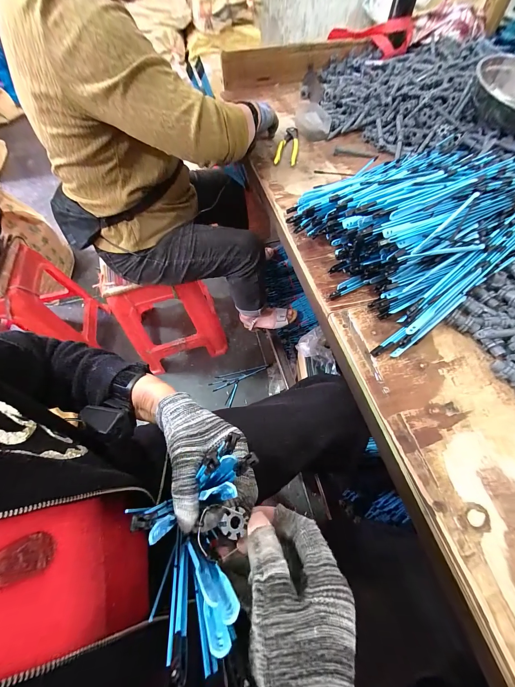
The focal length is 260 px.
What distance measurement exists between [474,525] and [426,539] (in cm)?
4.8

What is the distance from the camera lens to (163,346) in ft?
3.485

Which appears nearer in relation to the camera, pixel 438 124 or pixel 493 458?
pixel 493 458

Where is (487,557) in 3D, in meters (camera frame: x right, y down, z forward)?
(0.218, 0.202, 0.247)

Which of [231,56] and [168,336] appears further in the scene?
[168,336]

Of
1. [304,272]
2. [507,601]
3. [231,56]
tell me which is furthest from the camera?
[231,56]

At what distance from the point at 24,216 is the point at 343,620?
1.757m

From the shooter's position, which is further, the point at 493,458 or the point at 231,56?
the point at 231,56

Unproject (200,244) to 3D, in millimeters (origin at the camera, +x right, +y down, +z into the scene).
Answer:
(-156, -269, 710)

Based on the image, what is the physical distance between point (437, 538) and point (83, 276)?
73.90 inches

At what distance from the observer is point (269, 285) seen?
4.540 ft

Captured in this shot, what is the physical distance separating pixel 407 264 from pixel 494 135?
19.68 inches

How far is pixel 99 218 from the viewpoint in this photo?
2.024 ft

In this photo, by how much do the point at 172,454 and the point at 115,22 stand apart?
22.40 inches

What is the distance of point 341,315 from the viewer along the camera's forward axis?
39.3cm

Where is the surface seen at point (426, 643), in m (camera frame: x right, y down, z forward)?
(0.177, 0.314, 0.274)

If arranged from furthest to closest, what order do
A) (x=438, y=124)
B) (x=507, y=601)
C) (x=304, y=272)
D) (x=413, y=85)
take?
(x=413, y=85), (x=438, y=124), (x=304, y=272), (x=507, y=601)

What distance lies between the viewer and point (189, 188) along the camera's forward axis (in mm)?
759

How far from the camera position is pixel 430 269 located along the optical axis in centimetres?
37.0

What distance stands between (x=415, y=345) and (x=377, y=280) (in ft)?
0.371

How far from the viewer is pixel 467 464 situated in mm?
287

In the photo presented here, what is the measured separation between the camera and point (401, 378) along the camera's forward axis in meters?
0.340

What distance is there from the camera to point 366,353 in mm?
359
